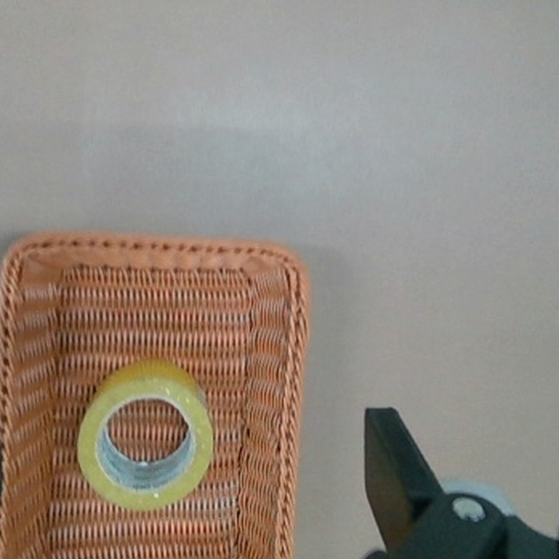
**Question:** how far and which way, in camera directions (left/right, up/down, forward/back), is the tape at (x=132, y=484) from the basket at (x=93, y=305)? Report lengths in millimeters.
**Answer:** right 37 mm; down 147 mm; back 23 mm

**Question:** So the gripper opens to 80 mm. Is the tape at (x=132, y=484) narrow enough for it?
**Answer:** nope

